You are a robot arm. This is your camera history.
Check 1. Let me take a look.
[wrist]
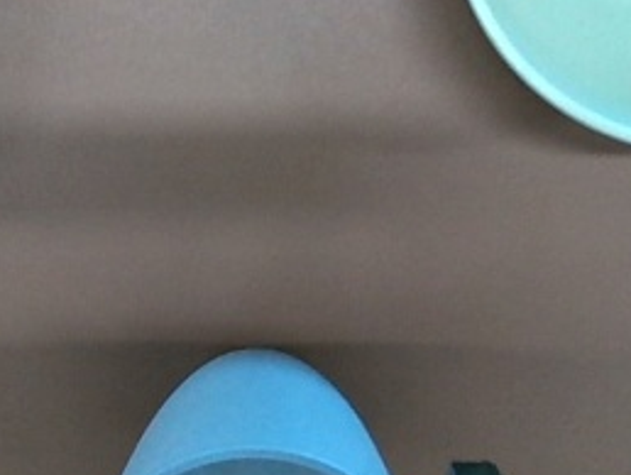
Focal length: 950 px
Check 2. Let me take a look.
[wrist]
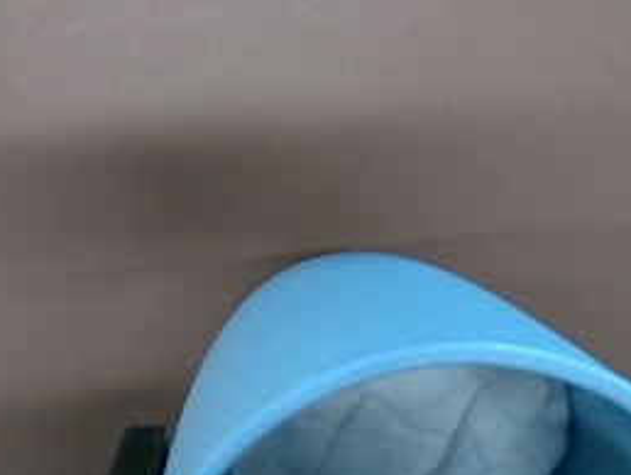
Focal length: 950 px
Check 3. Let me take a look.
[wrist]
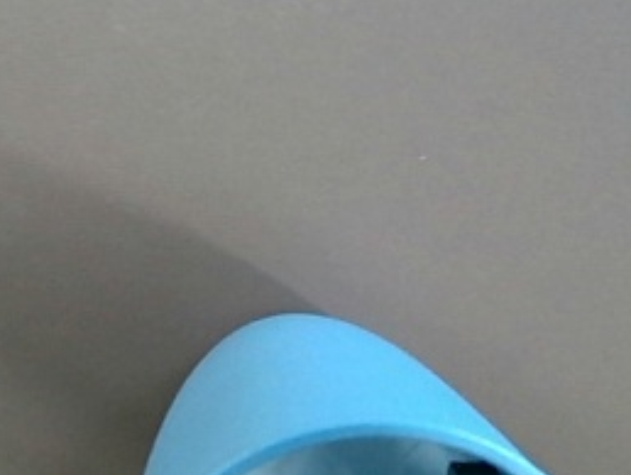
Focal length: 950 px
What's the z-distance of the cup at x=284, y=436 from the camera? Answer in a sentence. The cup at x=284, y=436 sits 152 mm from the camera.
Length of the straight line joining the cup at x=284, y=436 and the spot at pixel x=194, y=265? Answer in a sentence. The cup at x=284, y=436 and the spot at pixel x=194, y=265 are 95 mm apart.
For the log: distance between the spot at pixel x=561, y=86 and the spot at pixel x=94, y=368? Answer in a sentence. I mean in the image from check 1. Going straight from the spot at pixel x=561, y=86 to the spot at pixel x=94, y=368 covers 170 mm.
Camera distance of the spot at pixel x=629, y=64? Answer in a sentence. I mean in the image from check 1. The distance from the camera to the spot at pixel x=629, y=64 is 283 mm.
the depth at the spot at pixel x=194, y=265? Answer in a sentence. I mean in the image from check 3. The image puts the spot at pixel x=194, y=265 at a depth of 241 mm.
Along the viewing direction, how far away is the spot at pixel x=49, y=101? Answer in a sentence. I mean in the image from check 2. The camera sees the spot at pixel x=49, y=101 at a depth of 203 mm.
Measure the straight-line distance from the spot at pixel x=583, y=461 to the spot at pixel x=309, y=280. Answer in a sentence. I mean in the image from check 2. A string stretched from the spot at pixel x=583, y=461 to the spot at pixel x=309, y=280 would measure 60 mm.
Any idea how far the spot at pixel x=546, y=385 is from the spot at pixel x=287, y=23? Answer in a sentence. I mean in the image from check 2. The real-world distance between the spot at pixel x=546, y=385 and the spot at pixel x=287, y=23 is approximately 90 mm.
